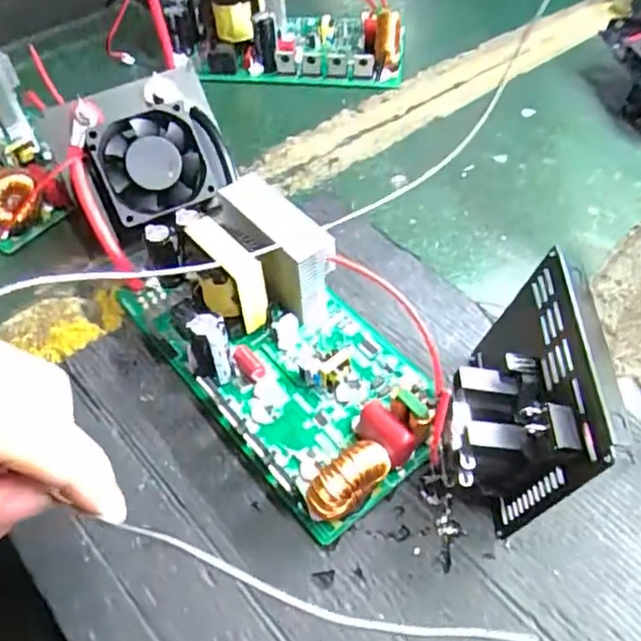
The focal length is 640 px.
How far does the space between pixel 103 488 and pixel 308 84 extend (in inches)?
14.97

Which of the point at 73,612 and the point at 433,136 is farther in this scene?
the point at 433,136

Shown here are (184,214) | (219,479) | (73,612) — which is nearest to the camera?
(73,612)

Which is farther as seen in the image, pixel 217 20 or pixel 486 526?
pixel 217 20

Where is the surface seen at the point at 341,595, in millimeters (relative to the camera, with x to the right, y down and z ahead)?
(9, 117, 269)

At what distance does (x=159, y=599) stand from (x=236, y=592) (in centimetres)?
3.3

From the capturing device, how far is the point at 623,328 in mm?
259

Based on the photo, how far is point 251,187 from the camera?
0.342m

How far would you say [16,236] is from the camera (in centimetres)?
39.8

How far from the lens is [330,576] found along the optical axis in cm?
27.4

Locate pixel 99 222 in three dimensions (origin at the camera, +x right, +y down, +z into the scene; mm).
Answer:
(-122, -55, 352)

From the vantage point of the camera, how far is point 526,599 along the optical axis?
26.8 cm

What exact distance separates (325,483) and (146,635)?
0.096 metres

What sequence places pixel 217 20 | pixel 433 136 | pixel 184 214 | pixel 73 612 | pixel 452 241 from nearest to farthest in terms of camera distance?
pixel 73 612 < pixel 184 214 < pixel 452 241 < pixel 433 136 < pixel 217 20

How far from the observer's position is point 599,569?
0.273 meters

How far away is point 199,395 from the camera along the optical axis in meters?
0.323

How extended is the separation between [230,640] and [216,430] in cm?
9.5

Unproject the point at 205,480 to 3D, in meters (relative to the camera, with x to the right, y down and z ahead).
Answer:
(-0.054, 0.076, 0.301)

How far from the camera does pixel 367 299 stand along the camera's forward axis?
361mm

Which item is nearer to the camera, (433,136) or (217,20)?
(433,136)

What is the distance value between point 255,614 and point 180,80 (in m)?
0.303

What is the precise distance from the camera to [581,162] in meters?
0.428
